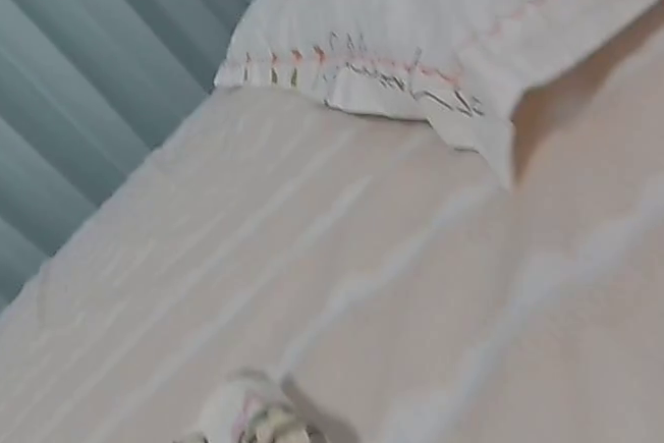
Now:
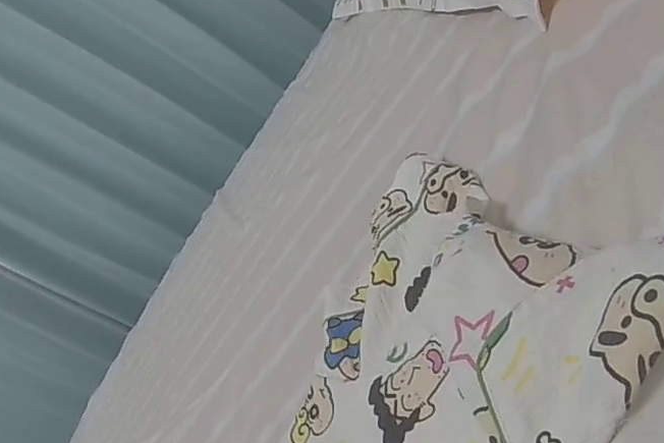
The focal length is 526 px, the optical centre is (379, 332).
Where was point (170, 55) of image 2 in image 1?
[36, 87]
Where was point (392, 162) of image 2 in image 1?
[206, 350]
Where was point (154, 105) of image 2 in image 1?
[5, 141]
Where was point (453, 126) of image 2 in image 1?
[310, 331]
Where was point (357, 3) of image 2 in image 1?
[244, 72]
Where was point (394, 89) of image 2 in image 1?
[247, 209]
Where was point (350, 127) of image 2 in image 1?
[180, 248]
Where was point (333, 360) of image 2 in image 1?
out of view
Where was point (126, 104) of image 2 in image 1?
out of view
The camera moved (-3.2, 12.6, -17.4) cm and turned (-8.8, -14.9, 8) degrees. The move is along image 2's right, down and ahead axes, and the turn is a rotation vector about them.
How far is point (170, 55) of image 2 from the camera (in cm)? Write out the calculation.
Same point in image 1: (36, 87)
Lens distortion: too large to triangulate
Estimated depth ≈ 131.3 cm
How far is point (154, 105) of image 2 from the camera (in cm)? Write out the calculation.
Same point in image 1: (5, 141)
Lens distortion: too large to triangulate
Estimated depth ≈ 137.1 cm
